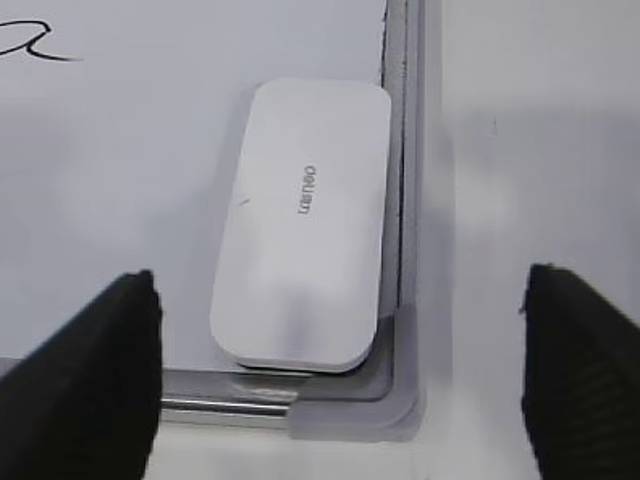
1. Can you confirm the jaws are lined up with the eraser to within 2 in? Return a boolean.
False
